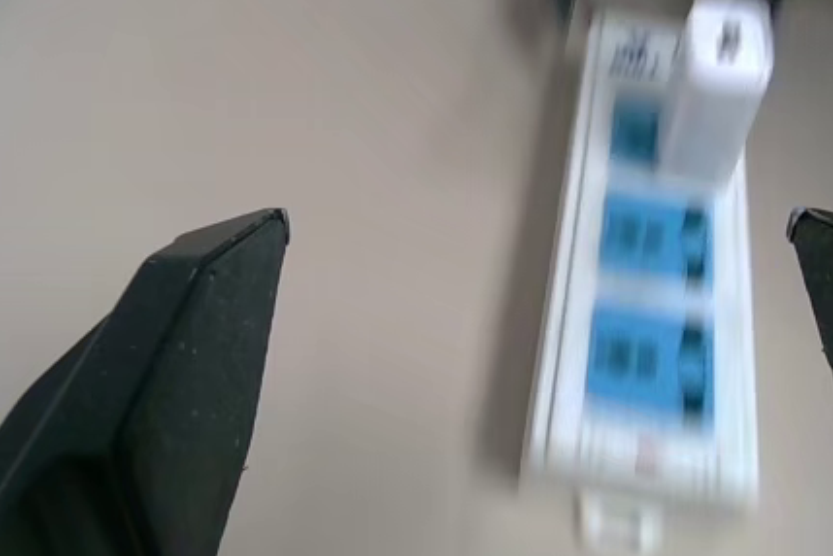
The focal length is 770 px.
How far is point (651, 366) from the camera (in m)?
0.20
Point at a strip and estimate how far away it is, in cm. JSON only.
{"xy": [655, 352], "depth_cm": 20.4}
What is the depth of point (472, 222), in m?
0.27
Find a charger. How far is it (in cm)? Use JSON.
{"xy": [721, 76], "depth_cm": 20.8}
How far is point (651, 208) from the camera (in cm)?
23.3
